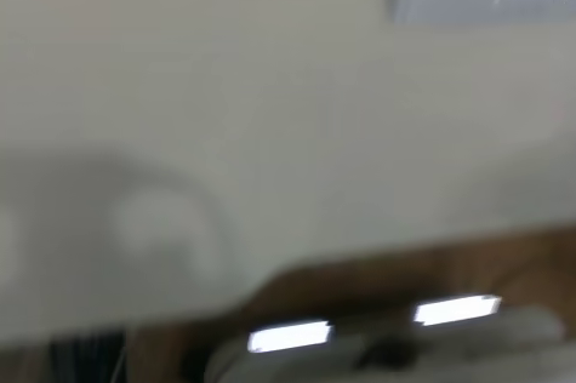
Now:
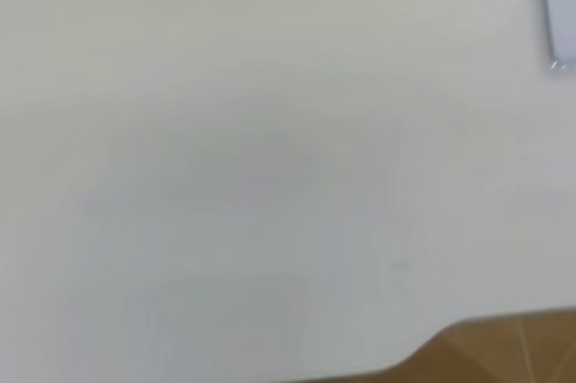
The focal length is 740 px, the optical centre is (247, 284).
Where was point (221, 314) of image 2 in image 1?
[58, 265]
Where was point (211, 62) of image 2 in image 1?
out of view
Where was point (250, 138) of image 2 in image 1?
[80, 71]
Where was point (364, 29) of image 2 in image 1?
out of view
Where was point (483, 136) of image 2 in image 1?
[322, 77]
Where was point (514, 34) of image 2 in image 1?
out of view
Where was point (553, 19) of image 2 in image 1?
out of view
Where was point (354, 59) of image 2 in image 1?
out of view
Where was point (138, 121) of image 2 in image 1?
out of view
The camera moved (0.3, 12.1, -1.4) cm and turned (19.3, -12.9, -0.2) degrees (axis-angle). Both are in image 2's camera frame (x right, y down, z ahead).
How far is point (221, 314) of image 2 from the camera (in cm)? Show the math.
Same point in image 1: (58, 265)
Lens distortion: small
Without the rotation = (58, 265) rotated by (-19.3, 12.9, 0.2) degrees = (225, 519)
Shift in y = 519 − 314 = 205 px
Pixels from centre = 519 − 284 = 235 px
Depth = (focal length × move down − pixels from centre × move ahead) ÷ shift = (740 × 12.1 − 235 × (-1.4)) ÷ 205 = (8954 − (-329)) ÷ 205 = 9283 ÷ 205 = 45.3 cm
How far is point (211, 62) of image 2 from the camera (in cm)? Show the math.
Same point in image 1: out of view, so can't triangulate
Estimated depth ≈ 47.8 cm
